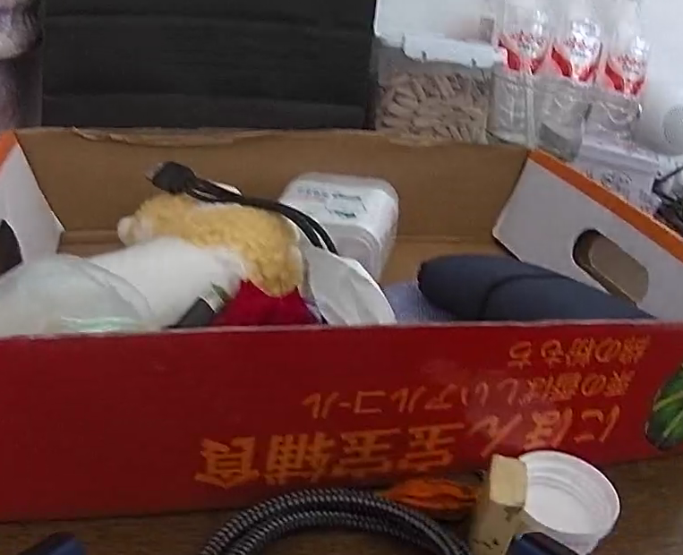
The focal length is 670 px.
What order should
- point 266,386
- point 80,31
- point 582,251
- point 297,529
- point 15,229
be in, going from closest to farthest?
1. point 266,386
2. point 297,529
3. point 15,229
4. point 582,251
5. point 80,31

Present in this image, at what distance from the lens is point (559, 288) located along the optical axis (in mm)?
288

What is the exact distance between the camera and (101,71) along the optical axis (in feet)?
1.570

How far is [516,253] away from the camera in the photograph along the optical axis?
1.414 ft

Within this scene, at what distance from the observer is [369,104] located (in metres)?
0.546

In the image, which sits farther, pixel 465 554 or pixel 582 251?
pixel 582 251

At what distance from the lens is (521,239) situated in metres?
0.427

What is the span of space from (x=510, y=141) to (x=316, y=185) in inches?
9.48

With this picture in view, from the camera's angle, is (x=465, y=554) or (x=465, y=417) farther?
(x=465, y=417)

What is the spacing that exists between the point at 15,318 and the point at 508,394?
15.5 centimetres

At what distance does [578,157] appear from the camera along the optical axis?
0.560 meters

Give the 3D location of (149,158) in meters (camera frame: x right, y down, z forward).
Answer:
(-0.108, -0.070, 0.368)

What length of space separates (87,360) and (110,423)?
0.074 feet

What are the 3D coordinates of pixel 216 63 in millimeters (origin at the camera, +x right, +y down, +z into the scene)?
(-94, -168, 495)

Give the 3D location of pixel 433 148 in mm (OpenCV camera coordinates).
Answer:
(58, -82, 414)

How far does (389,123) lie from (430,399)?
0.383 metres

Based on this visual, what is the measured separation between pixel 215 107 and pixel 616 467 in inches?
15.46

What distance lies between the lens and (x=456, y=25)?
62.4 centimetres

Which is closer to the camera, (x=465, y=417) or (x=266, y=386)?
(x=266, y=386)

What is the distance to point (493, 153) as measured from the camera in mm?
427

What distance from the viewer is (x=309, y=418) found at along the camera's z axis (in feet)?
0.625

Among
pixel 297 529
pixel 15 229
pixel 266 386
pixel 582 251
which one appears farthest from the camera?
pixel 582 251

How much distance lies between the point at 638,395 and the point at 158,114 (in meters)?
0.407
